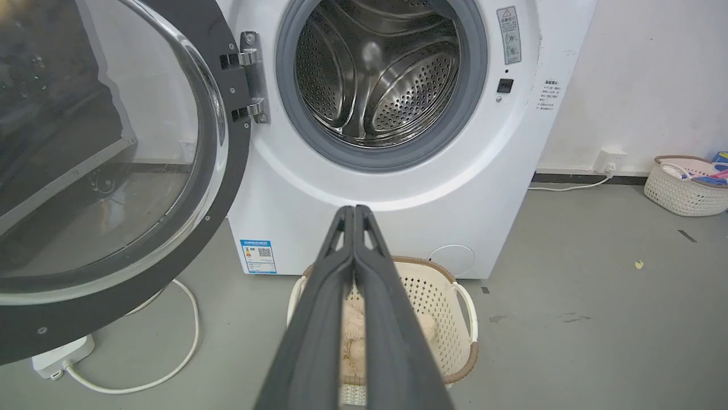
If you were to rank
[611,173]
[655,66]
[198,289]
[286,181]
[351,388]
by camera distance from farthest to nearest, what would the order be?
[611,173]
[655,66]
[198,289]
[286,181]
[351,388]

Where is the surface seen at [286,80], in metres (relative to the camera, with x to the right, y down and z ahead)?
(-0.123, -0.193, 0.452)

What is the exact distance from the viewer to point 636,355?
1.833ft

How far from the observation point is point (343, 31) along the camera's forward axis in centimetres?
70.5

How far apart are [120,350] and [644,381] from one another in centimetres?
106.2

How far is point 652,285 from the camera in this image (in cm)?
71.1

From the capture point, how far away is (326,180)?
55.4 cm

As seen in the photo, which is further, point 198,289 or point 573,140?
point 573,140

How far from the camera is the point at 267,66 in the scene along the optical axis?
1.451ft

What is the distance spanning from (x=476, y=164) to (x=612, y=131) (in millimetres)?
924

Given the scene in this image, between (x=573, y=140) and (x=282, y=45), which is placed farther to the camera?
(x=573, y=140)

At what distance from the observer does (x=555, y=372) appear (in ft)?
1.76

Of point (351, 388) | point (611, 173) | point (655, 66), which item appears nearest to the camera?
point (351, 388)

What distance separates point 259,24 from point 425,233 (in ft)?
1.59

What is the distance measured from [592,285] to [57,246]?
1046 mm

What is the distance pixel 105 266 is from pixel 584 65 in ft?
4.28

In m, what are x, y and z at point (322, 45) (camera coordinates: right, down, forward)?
(-0.105, -0.402, 0.730)

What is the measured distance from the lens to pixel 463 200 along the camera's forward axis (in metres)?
0.56

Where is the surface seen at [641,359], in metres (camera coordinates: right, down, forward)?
(0.597, 0.343, 0.551)

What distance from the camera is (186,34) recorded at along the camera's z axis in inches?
12.30

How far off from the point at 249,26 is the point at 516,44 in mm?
408

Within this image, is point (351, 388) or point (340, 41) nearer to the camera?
point (351, 388)

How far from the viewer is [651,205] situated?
3.352 feet
